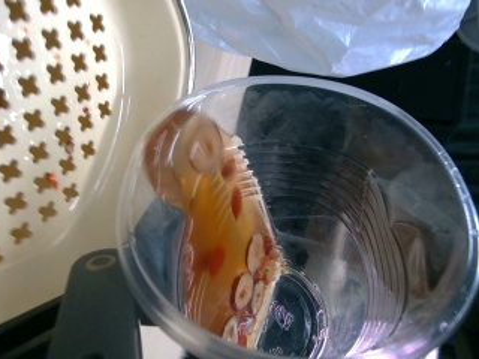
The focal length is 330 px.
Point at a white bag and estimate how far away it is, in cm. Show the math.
Location: (327, 38)
Edge pixels: (201, 38), (448, 38)
Size in pixels = 448 - 201 = 247 px
Actual size ~ 14.2 cm
Distance = focal length * actual size / size in pixels = 330 * 14.2 / 247 = 19.0 cm
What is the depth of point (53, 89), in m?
0.114
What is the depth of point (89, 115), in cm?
13.0
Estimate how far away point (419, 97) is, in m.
1.461
